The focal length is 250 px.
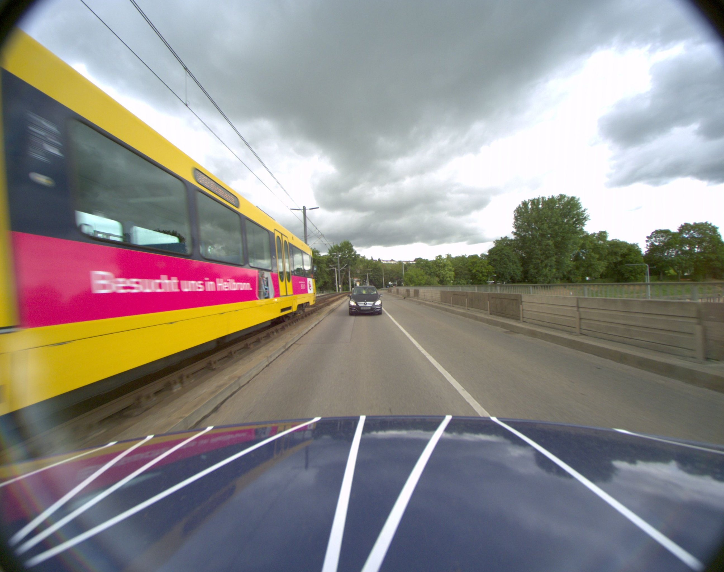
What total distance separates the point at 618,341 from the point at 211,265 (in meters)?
8.35

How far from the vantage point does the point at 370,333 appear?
31.0 feet

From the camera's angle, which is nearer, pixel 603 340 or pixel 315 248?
pixel 603 340

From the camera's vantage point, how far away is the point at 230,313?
4.78m

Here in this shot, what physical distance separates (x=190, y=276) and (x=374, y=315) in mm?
11490

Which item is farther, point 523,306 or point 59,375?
point 523,306

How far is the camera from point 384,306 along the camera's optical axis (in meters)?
20.9

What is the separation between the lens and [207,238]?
25.9 feet

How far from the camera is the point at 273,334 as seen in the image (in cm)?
837

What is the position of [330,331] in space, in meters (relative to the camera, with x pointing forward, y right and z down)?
(9.60, -1.25, 1.60)

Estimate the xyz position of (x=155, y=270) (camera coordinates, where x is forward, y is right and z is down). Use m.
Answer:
(3.12, -2.55, -0.23)

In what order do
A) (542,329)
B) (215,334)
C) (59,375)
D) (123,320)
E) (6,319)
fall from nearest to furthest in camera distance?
(6,319) → (59,375) → (123,320) → (215,334) → (542,329)

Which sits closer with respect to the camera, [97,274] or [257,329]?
[97,274]

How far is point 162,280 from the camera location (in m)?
3.25

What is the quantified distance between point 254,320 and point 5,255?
4.14m

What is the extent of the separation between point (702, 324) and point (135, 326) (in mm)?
7578

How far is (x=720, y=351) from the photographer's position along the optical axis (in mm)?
3571

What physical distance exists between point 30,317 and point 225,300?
2711mm

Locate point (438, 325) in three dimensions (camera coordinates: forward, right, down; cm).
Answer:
(1073, 315, 153)

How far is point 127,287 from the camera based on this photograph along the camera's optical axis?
2.73 meters

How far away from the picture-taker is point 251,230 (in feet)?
20.1

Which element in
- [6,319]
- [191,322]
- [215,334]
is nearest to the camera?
[6,319]

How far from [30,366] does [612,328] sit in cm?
817
